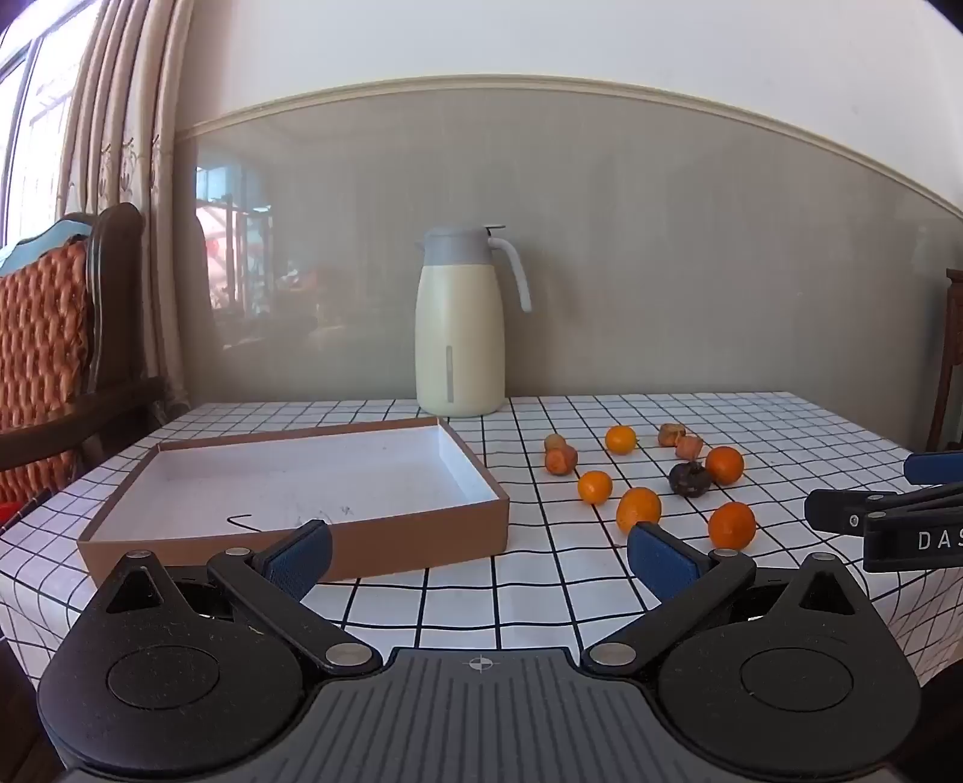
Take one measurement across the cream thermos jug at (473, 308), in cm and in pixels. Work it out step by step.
Actual span ~ 26.2 cm
Edges: (473, 227), (473, 415)
Span in the image = 415 - 227 = 188 px
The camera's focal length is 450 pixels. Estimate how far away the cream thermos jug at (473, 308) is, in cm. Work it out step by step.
Distance from the camera = focal length * actual span / span in the image = 450 * 26.2 / 188 = 62.7 cm
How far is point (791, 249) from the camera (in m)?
0.699
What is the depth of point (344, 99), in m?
0.622
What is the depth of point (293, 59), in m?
0.602
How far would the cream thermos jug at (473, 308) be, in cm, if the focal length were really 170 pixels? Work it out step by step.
Distance from the camera = focal length * actual span / span in the image = 170 * 26.2 / 188 = 23.7 cm
